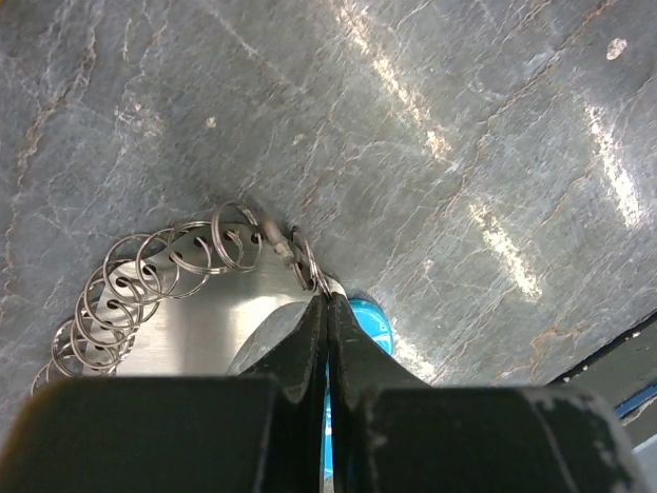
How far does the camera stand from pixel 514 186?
0.510ft

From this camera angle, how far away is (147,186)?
125mm

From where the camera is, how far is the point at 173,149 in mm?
121

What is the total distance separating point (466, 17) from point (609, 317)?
6.78 inches

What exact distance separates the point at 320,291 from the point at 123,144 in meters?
0.082

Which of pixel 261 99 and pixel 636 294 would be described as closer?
pixel 261 99

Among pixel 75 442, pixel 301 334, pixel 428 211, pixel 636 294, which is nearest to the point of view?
pixel 75 442

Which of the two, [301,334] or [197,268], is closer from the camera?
[301,334]

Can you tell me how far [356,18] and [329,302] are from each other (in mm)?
84

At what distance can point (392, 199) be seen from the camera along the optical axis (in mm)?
146

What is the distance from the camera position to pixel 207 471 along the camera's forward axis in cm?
2.9

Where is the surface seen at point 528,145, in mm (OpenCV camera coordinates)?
(73, -37, 148)

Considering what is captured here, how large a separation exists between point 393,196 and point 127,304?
0.325 feet

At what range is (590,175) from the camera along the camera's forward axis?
161 millimetres

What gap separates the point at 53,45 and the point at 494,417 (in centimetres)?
12.5

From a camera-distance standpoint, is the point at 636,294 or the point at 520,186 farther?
the point at 636,294

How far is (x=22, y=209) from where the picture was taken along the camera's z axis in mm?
120

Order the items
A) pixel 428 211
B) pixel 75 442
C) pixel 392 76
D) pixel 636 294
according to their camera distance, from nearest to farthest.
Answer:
pixel 75 442 → pixel 392 76 → pixel 428 211 → pixel 636 294

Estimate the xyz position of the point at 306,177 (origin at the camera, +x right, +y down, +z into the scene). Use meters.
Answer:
(-0.007, -0.022, 0.135)

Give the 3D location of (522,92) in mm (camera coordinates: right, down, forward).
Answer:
(65, -52, 137)

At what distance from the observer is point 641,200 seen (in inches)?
6.87

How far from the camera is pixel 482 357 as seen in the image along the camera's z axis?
20.2 cm

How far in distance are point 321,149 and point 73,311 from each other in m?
0.099
